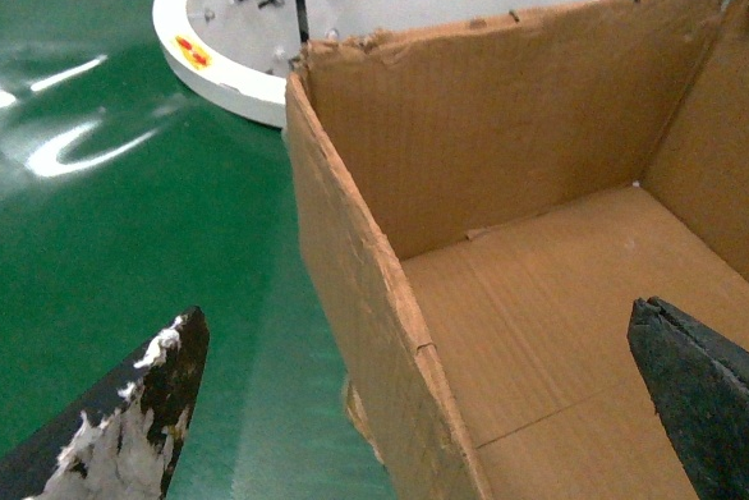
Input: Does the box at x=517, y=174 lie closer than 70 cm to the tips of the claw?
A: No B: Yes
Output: B
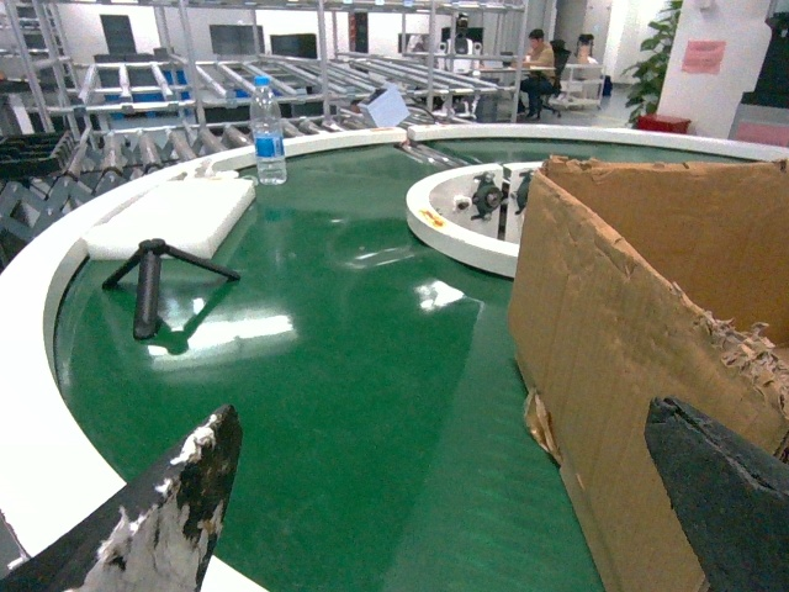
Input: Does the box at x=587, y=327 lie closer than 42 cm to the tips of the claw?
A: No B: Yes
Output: B
